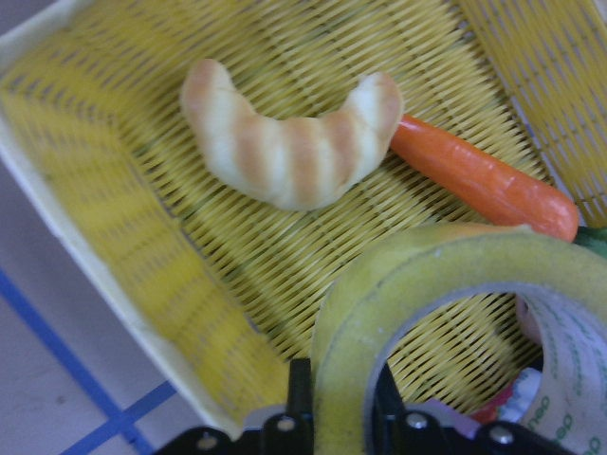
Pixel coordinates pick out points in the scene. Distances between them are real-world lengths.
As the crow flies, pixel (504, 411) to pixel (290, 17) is 27.3 cm.
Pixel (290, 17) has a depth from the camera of 25.6 cm.
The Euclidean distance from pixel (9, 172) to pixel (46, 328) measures 9.0 cm.
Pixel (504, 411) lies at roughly 27.2 cm from the camera.
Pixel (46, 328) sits 25.2 cm from the camera.
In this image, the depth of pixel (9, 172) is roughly 24.1 cm.
